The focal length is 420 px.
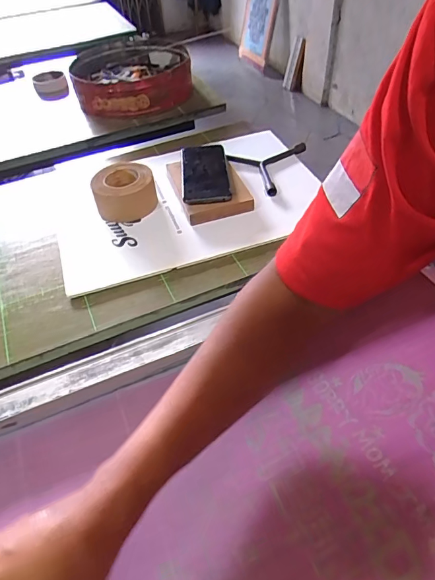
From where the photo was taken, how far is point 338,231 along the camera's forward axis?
31.6 cm

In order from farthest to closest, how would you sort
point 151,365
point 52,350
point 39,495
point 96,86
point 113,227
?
point 96,86 → point 113,227 → point 52,350 → point 151,365 → point 39,495

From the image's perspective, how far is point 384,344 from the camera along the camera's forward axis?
47.1cm

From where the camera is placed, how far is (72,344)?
1.660 ft

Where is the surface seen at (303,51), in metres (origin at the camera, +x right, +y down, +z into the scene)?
(0.524, -1.450, 2.558)

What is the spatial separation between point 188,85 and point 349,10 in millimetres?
1623

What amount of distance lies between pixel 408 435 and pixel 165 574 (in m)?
0.247

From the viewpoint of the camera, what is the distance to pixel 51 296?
0.552 metres

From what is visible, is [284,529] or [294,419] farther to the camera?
[294,419]

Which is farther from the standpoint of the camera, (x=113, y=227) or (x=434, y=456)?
(x=113, y=227)

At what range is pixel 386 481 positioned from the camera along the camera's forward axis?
372 mm

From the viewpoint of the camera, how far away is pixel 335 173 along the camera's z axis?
31.9 cm

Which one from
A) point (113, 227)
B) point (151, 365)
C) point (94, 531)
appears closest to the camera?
point (94, 531)

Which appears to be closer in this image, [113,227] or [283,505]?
[283,505]

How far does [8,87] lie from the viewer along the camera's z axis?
1.111 m

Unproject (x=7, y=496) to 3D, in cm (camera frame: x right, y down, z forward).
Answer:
(-19.0, 18.7, 38.4)

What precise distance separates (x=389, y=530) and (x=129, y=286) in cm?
39.0

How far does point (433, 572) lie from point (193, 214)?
1.568 ft

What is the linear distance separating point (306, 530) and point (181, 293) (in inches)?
11.56

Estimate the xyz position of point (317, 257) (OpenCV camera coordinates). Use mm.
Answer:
(80, -26, 335)

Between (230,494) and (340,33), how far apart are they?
2.445 meters

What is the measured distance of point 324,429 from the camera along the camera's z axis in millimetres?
409

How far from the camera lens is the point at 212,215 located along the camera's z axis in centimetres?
62.0
